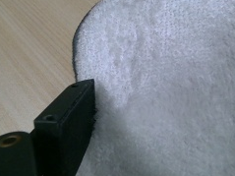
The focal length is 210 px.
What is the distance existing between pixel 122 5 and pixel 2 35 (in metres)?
0.092

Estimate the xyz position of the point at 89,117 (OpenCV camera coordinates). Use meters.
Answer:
(-0.011, 0.012, 0.088)

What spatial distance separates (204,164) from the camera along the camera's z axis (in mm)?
70

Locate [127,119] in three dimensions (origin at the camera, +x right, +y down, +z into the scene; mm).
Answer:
(4, 13, 87)

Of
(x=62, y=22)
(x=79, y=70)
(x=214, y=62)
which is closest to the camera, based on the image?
(x=214, y=62)

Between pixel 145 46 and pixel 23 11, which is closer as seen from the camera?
pixel 145 46

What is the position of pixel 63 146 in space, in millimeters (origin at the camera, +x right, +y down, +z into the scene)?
(-16, 18, 68)

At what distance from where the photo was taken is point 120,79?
9.5 centimetres

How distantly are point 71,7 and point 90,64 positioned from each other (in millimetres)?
66

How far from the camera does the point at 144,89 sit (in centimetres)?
8.9

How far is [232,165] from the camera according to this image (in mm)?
67

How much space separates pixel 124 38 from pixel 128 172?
0.188ft

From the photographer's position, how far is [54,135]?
0.216ft

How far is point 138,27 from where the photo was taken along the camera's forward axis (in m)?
0.098

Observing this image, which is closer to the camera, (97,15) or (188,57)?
(188,57)

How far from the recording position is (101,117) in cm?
9.3

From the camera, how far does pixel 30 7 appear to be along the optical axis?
155 mm

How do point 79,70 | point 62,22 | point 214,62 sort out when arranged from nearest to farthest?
1. point 214,62
2. point 79,70
3. point 62,22

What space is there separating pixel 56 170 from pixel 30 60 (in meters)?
0.090

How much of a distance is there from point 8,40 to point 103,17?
0.254 ft

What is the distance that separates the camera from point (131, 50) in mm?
97

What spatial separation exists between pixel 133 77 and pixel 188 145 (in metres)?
0.036

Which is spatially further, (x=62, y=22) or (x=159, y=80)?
(x=62, y=22)
